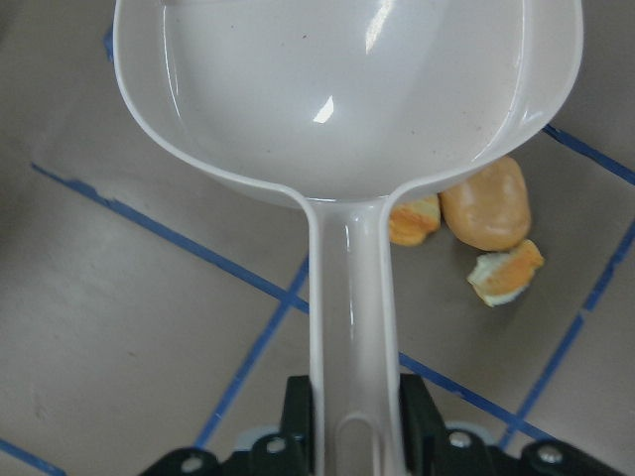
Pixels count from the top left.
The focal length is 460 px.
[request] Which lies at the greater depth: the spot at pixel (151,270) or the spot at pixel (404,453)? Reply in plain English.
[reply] That would be the spot at pixel (151,270).
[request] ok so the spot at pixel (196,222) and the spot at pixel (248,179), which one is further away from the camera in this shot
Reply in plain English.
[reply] the spot at pixel (196,222)
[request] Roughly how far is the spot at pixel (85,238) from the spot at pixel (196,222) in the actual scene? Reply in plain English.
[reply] My estimate is 0.097m.
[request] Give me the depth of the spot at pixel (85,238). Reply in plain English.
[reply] Depth: 0.404m.
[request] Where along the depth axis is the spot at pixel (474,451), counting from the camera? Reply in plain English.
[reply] Roughly 0.108m.
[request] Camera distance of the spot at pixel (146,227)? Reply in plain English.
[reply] Estimated at 0.406m.
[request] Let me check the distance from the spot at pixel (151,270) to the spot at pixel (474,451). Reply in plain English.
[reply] Roughly 0.356m in a straight line.
